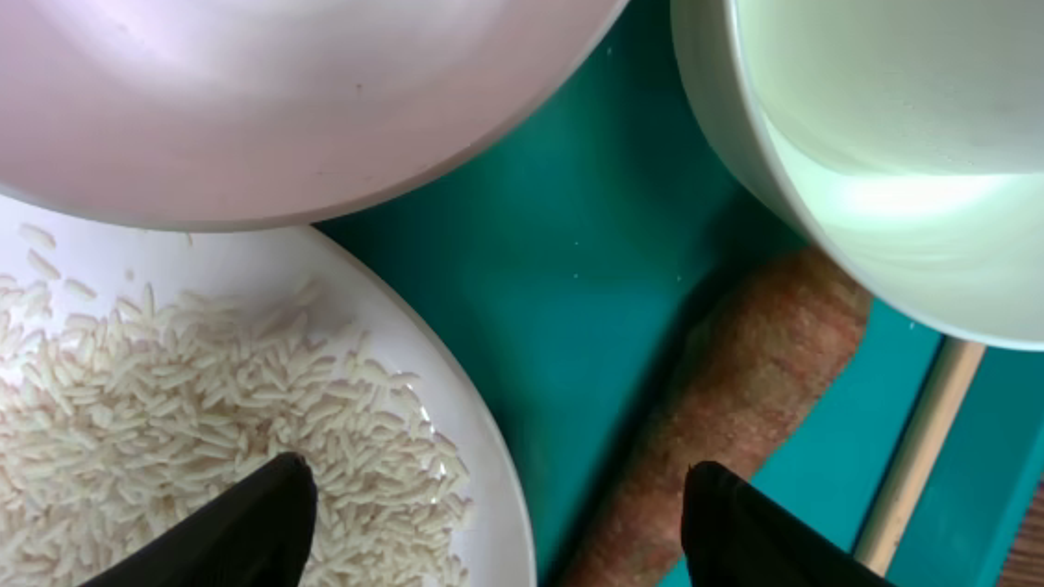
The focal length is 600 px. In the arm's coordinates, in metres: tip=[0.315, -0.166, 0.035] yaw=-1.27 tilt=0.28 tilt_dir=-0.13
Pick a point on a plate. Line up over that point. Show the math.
Plate: at (250, 265)
Where the gripper would land: (481, 410)
Gap right in the image ~ -0.044 m
Gap up in the image ~ 0.029 m
Image right, in the arm's axes = (cos(yaw), sin(yaw)) = (cos(-1.27), sin(-1.27)) = (0.296, -0.955)
Image up, in the arm's axes = (-sin(yaw), cos(yaw)) = (0.955, 0.296)
Move = gap right * image right + gap up * image up = -0.044 * (0.296, -0.955) + 0.029 * (0.955, 0.296) = (0.015, 0.051) m
Goal = tip + move = (0.315, -0.166) + (0.015, 0.051) = (0.330, -0.115) m
Length of the move = sqrt(0.015**2 + 0.051**2) = 0.053 m
Lined up before the move (within 0.02 m)? 0.053 >= 0.02, so no
